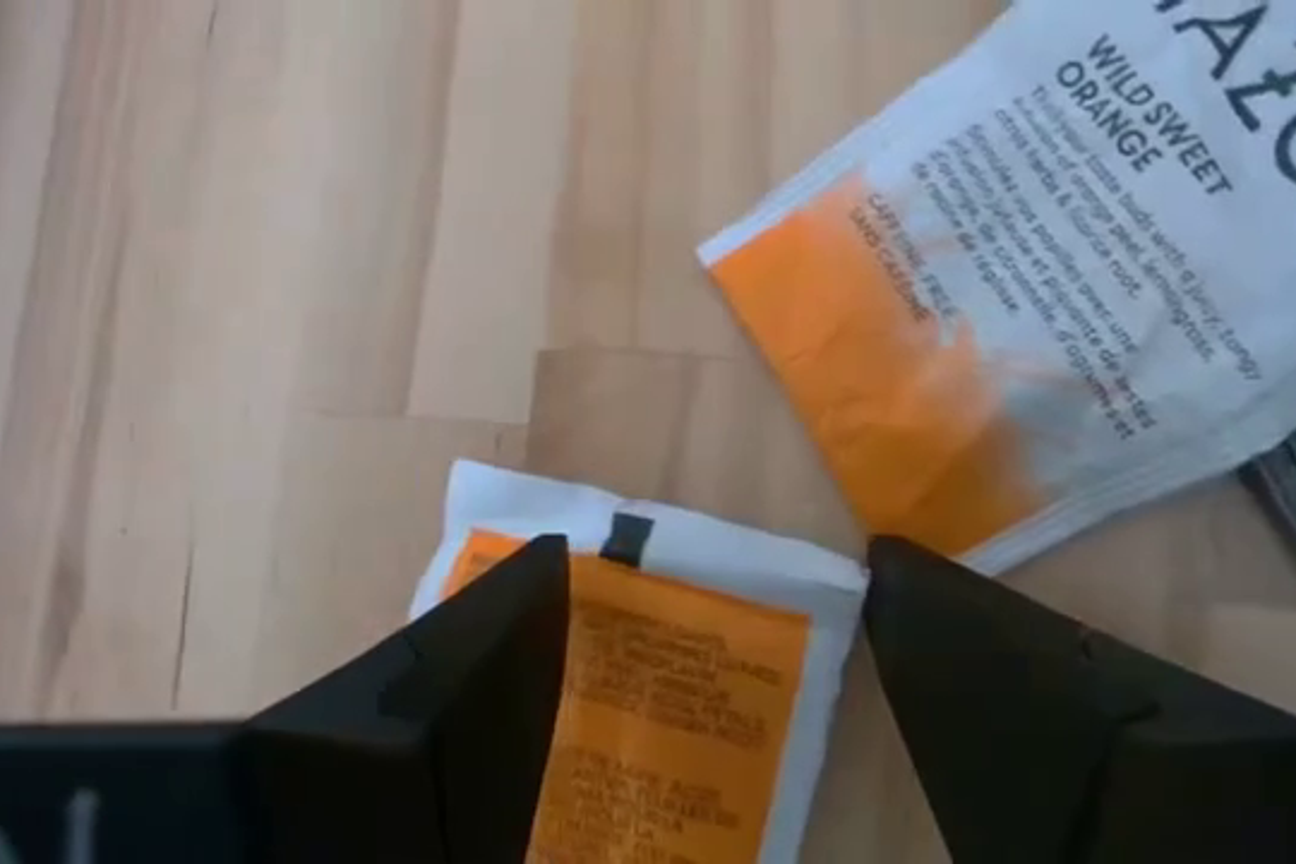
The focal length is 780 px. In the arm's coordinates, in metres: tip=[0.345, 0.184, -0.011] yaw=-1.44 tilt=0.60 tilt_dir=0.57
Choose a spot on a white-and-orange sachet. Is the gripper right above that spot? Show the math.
White-and-orange sachet: at (1078, 267)
Going straight down, the gripper lands at: (724, 574)
Offset right in the image: about 0.047 m
Offset up in the image: about 0.035 m
Image right, in the arm's axes = (cos(yaw), sin(yaw)) = (cos(-1.44), sin(-1.44)) = (0.130, -0.991)
Image up, in the arm's axes = (-sin(yaw), cos(yaw)) = (0.991, 0.130)
Move = offset right * image right + offset up * image up = 0.047 * (0.130, -0.991) + 0.035 * (0.991, 0.130) = (0.041, -0.042) m
New position = tip + move = (0.345, 0.184) + (0.041, -0.042) = (0.386, 0.142) m
Distance to move = sqrt(0.041^2 + (-0.042)^2) = 0.059 m
Lined up (within 0.02 m)? 0.059 >= 0.02, so no
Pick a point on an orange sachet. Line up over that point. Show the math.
Orange sachet: at (642, 723)
Going straight down, the gripper lands at: (724, 574)
Offset right in the image: about -0.010 m
Offset up in the image: about -0.019 m
Image right, in the arm's axes = (cos(yaw), sin(yaw)) = (cos(-1.44), sin(-1.44)) = (0.130, -0.991)
Image up, in the arm's axes = (-sin(yaw), cos(yaw)) = (0.991, 0.130)
Move = offset right * image right + offset up * image up = -0.010 * (0.130, -0.991) + (-0.019) * (0.991, 0.130) = (-0.020, 0.007) m
New position = tip + move = (0.345, 0.184) + (-0.020, 0.007) = (0.325, 0.191) m
Distance to move = sqrt((-0.020)^2 + 0.007^2) = 0.021 m
Lined up before the move (within 0.02 m)? 0.021 >= 0.02, so no
